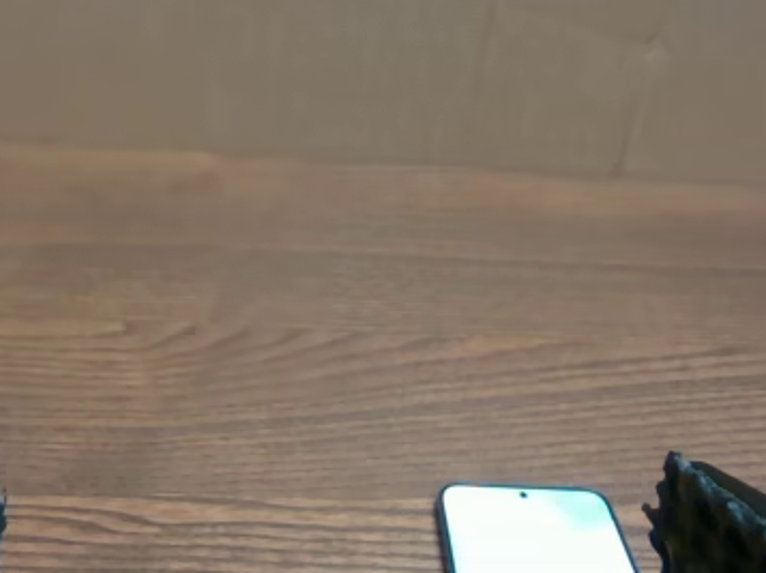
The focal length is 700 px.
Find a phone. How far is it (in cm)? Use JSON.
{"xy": [539, 561], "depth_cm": 27.9}
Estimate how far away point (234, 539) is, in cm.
28.1
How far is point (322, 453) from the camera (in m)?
0.325
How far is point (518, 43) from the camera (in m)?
0.590
